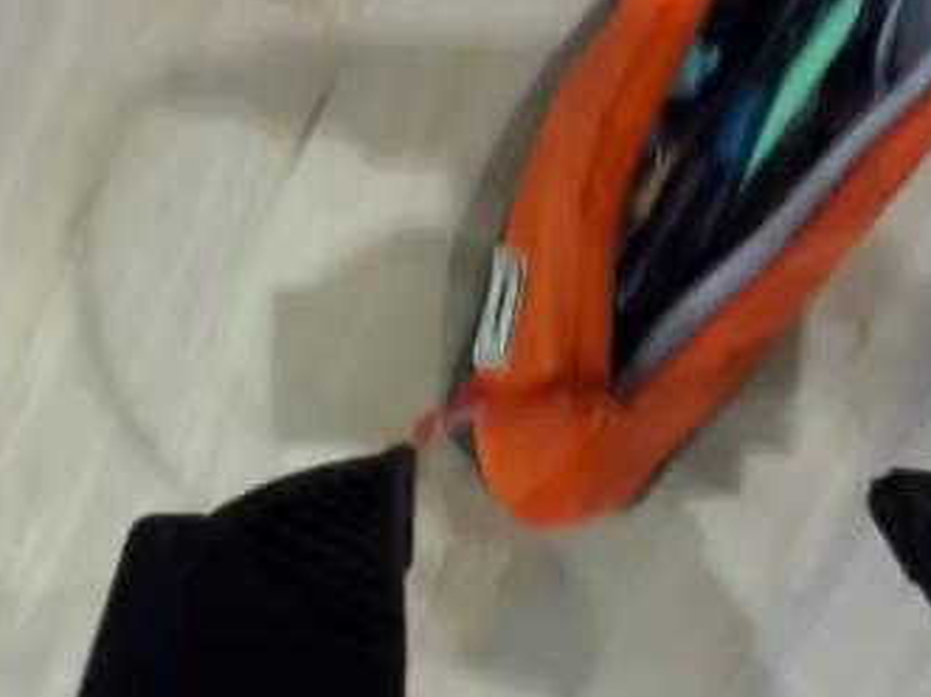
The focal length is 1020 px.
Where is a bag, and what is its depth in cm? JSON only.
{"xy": [603, 378], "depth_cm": 27.6}
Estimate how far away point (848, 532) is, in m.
0.382
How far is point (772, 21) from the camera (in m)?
0.323
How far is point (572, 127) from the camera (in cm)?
30.2
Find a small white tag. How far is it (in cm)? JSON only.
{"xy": [502, 304], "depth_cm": 32.4}
